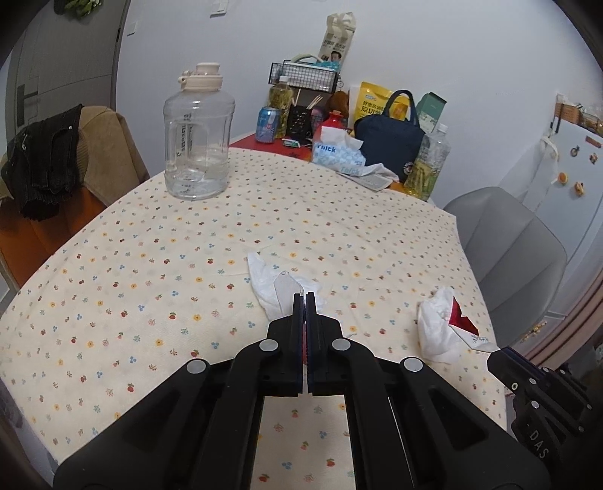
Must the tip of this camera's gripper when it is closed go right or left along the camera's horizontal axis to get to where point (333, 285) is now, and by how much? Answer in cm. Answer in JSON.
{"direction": "right", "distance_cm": 3.9}

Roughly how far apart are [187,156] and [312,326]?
33.8cm

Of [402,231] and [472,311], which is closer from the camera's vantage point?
[472,311]

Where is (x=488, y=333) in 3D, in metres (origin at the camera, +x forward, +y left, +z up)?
(0.253, -0.293, -0.144)

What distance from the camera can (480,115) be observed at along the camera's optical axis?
2.299 ft

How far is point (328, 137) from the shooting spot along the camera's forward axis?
56.4cm

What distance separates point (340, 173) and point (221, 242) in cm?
37.6

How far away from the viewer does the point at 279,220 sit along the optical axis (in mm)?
364

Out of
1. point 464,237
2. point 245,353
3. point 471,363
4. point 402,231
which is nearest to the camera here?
point 245,353

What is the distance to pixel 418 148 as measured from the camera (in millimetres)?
592

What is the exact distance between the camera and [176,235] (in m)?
0.285

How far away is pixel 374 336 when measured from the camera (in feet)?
0.754

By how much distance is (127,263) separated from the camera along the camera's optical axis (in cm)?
22.6

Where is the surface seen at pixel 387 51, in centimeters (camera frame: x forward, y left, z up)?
(67.2, -35.9, 78.9)

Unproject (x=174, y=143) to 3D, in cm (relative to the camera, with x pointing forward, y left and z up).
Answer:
(30.1, 19.8, 15.3)

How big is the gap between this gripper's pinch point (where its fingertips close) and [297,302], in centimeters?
1.7

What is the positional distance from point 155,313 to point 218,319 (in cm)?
6.7

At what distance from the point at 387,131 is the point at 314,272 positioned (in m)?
0.534

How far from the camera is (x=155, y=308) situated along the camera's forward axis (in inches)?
7.68

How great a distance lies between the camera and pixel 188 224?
0.308 m

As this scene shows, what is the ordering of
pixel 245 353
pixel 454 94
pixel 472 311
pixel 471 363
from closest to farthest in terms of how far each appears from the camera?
pixel 245 353
pixel 471 363
pixel 472 311
pixel 454 94

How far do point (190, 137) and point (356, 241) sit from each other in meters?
0.307

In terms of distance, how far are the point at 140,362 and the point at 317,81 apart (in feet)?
3.042

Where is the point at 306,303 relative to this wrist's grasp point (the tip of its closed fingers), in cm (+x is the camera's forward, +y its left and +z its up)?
(-1.7, -0.3, 0.4)

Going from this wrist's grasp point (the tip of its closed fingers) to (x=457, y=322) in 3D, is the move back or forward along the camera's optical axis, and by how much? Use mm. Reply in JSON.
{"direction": "forward", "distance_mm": 36}

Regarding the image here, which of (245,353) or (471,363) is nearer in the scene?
(245,353)

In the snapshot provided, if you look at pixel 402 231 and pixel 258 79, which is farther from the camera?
pixel 258 79
